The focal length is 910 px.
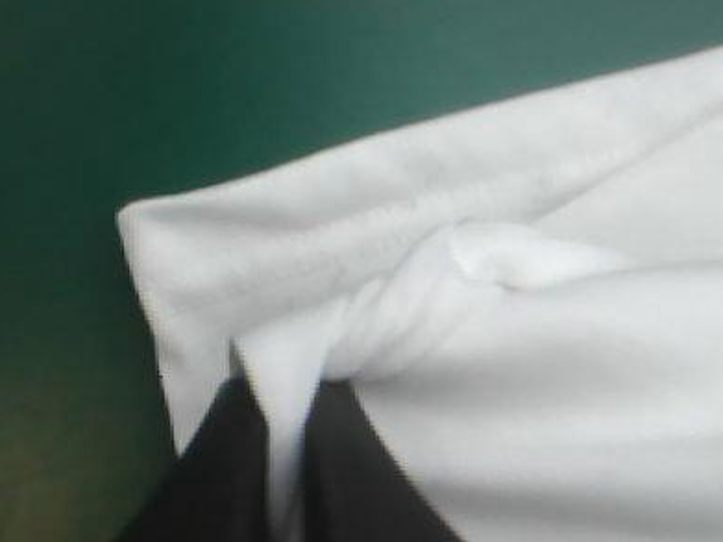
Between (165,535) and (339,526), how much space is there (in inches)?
0.60

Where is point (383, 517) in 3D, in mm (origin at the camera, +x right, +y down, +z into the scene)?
(2, 22, 85)

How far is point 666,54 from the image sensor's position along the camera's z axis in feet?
0.56

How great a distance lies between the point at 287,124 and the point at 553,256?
5.9 centimetres

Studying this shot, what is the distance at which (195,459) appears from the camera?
3.70 inches

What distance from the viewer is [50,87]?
0.18 metres

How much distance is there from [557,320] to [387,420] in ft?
0.10

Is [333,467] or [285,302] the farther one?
[285,302]

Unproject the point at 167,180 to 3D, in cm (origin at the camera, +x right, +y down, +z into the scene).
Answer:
(-3.8, -1.8, 17.6)

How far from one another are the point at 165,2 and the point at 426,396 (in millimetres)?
95

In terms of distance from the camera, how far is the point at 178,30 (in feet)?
0.58

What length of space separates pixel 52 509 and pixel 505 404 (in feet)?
0.30

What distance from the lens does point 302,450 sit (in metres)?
0.10

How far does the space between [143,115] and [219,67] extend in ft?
0.06

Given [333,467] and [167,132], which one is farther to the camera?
[167,132]

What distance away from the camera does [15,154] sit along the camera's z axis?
7.03 inches

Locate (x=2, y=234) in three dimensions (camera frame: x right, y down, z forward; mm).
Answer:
(-72, -7, 179)

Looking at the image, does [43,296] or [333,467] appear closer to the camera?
[333,467]

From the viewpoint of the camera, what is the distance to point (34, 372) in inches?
6.96

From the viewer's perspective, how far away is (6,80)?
179mm

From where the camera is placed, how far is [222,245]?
0.525 feet
